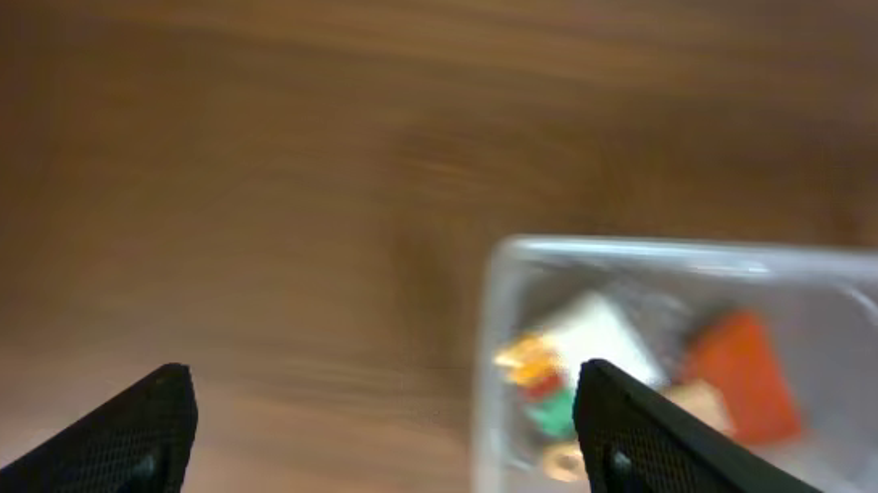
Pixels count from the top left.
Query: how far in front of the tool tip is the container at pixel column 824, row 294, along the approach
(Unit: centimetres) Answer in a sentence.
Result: The gripper's remaining advance to be level with the container at pixel column 824, row 294 is 24.1 cm.
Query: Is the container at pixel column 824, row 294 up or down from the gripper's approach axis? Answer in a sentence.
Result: For pointing at the container at pixel column 824, row 294, the required vertical shift in the end effector's frame is down.
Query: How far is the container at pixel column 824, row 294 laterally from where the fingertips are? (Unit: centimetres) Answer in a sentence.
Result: The off-center distance of the container at pixel column 824, row 294 from the gripper centerline is 31.7 cm right.
